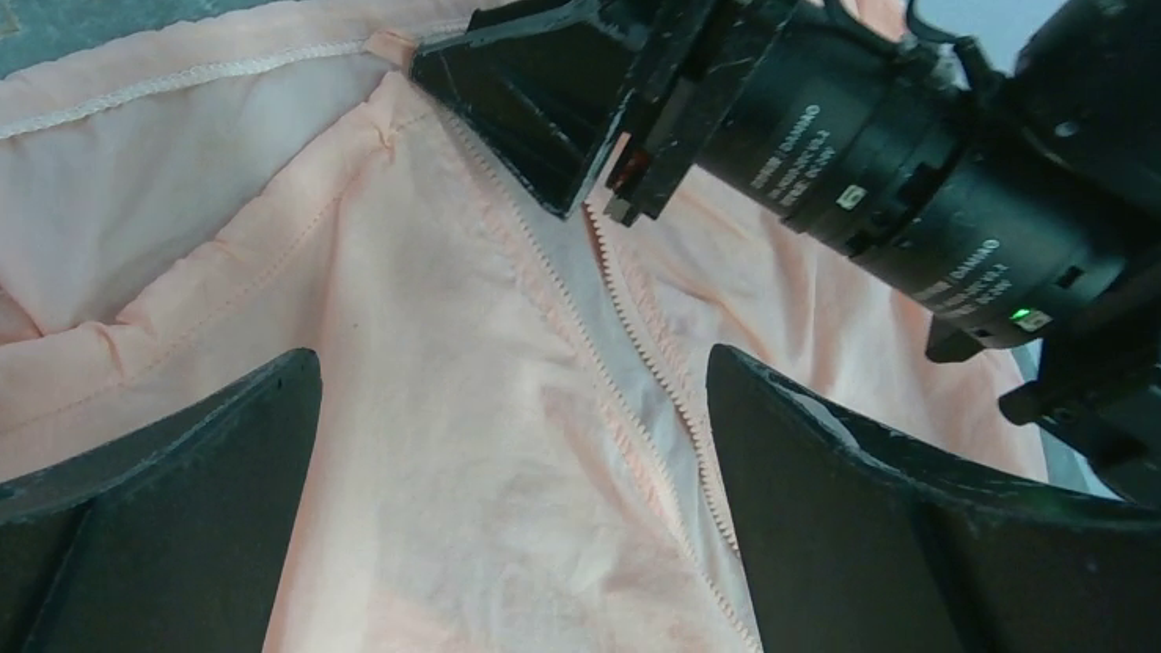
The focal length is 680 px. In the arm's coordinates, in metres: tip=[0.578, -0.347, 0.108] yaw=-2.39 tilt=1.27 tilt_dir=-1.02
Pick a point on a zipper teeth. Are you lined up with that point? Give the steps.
Zipper teeth: pixel (649, 357)
Spot straight below the gripper: (370, 405)
Offset right in the image ≈ 0.129 m
Offset up in the image ≈ 0.031 m
Image right, in the arm's axes = (cos(yaw), sin(yaw)) = (cos(-2.39), sin(-2.39)) = (-0.731, -0.683)
Image up, in the arm's axes = (-sin(yaw), cos(yaw)) = (0.683, -0.731)
Move = offset right × image right + offset up × image up = 0.129 × (-0.731, -0.683) + 0.031 × (0.683, -0.731) = (-0.073, -0.111) m
Goal = tip + move = (0.578, -0.347) + (-0.073, -0.111) = (0.505, -0.458) m
Distance to move = √((-0.073)² + (-0.111)²) = 0.133 m
Lined up (within 0.02 m)? 0.133 ≥ 0.02, so no
